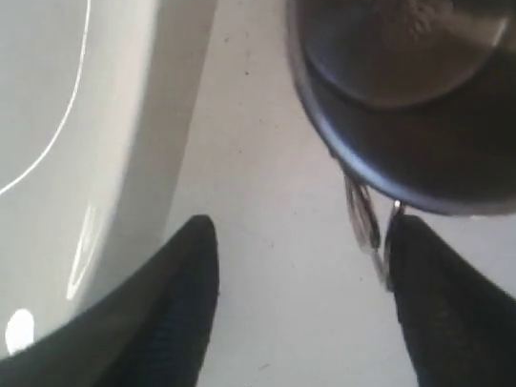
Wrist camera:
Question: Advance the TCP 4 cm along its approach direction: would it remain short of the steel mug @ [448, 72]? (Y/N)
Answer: Y

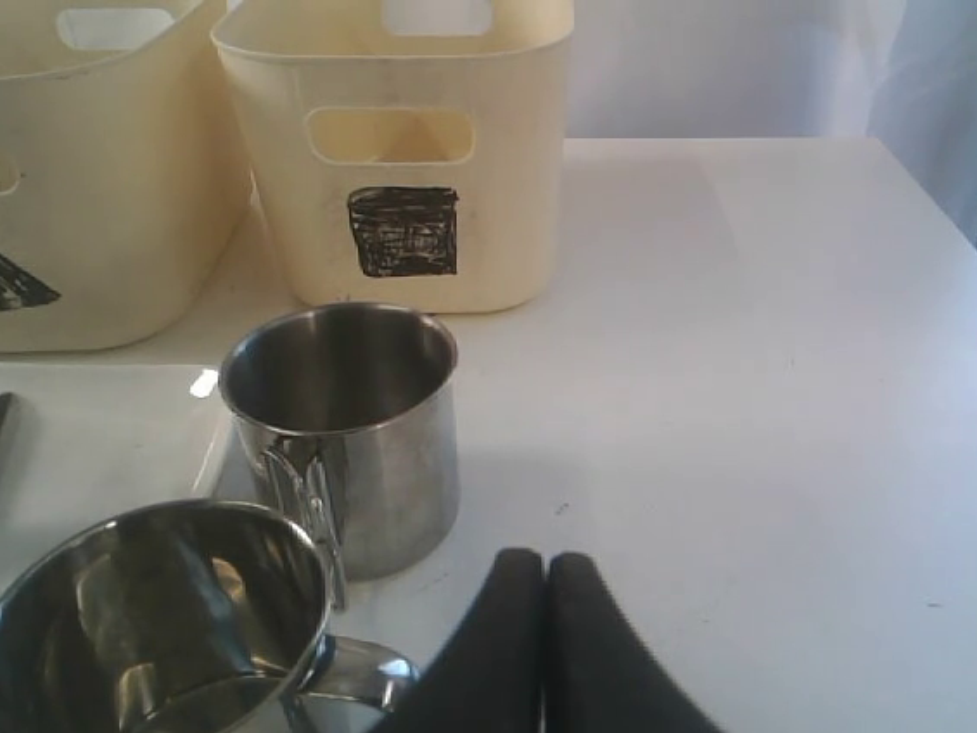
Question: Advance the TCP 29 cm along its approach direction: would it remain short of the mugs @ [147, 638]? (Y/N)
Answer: N

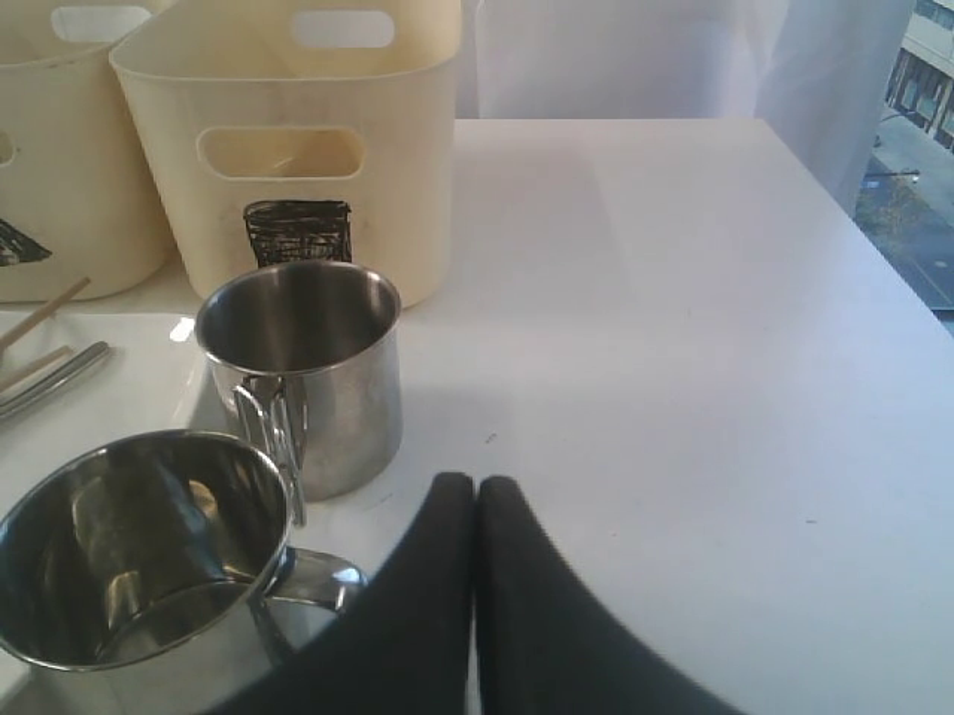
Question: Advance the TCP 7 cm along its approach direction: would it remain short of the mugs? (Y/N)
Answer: Y

